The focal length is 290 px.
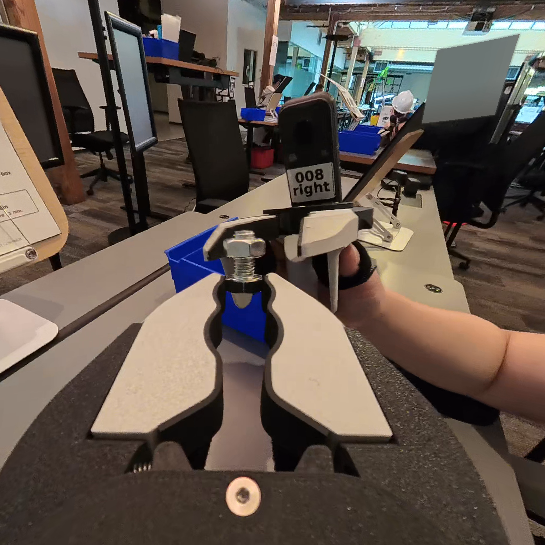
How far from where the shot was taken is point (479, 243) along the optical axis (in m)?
3.021

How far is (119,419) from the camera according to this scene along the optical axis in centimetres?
6.0

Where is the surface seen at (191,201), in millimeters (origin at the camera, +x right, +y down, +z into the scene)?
(-913, -764, 3146)

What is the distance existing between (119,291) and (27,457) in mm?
507

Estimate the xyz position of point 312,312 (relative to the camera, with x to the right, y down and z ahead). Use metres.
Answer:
(0.013, 0.015, 0.103)

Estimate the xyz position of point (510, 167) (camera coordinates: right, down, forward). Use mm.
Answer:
(1385, -603, 1905)

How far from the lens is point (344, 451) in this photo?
6.0 cm

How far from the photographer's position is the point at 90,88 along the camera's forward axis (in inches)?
174.47

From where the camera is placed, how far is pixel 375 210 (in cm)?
119.7

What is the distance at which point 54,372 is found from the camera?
33.7cm

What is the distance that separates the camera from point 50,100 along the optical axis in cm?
79.1

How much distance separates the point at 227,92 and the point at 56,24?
235.2 cm

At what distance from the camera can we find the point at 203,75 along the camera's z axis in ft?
8.805

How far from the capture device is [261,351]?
16.83 inches

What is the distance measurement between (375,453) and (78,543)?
0.055 m

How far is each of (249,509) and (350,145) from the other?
211.1 centimetres

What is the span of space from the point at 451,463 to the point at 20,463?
8.7cm
